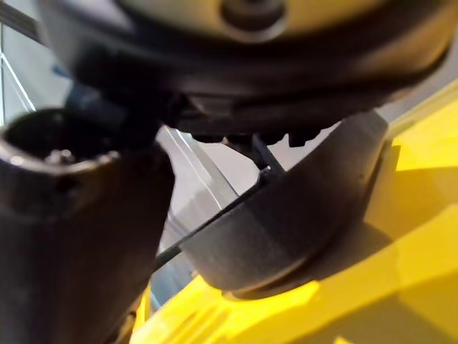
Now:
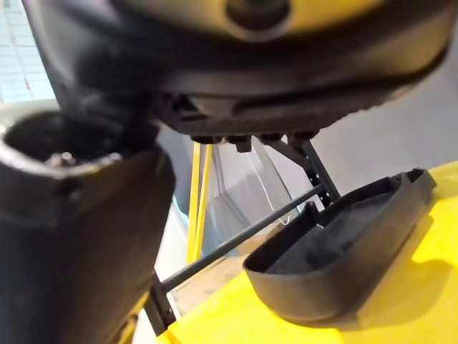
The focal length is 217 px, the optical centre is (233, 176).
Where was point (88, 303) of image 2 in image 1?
on the gripper
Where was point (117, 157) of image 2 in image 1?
on the gripper
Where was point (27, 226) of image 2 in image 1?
on the gripper
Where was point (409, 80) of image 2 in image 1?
on the gripper
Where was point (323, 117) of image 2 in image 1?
on the gripper
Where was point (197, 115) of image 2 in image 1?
on the gripper
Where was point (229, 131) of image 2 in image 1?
on the gripper
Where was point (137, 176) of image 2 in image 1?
on the gripper
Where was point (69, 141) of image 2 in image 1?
on the gripper
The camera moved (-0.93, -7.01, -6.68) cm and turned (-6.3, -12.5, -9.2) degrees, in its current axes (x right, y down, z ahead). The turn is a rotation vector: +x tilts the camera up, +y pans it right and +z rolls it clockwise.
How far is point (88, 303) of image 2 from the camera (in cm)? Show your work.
Same point in image 1: it moves with the camera, so can't triangulate
Depth ≈ 4.5 cm
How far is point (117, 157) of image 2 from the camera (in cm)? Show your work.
Same point in image 1: it moves with the camera, so can't triangulate
Depth ≈ 4.5 cm
